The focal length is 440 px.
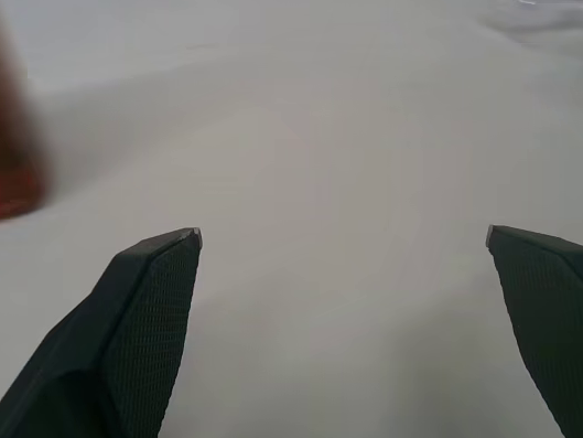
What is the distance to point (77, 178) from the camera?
0.18 m

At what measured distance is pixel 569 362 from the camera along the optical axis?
7.0 centimetres

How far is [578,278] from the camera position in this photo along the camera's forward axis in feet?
0.23

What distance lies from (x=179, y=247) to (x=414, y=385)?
6.8cm

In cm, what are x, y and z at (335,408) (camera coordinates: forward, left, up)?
(10.4, -1.1, -4.5)

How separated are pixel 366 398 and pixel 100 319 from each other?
0.07m

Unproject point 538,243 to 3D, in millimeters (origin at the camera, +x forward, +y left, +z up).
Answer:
(81, -47, -5)

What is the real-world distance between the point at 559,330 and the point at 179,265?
7.1 cm

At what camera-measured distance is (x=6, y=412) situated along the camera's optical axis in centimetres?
5.9

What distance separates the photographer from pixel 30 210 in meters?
0.17

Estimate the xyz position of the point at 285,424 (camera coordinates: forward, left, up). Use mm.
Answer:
(92, 1, -43)

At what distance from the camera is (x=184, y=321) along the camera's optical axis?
0.293ft

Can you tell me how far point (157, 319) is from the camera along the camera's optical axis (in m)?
0.08

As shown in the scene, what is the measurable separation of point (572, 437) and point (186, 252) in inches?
3.07

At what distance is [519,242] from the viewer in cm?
8.7

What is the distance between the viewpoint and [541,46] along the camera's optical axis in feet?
1.09

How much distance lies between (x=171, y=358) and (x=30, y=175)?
12.8 centimetres

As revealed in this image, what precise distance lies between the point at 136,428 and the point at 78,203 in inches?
5.02
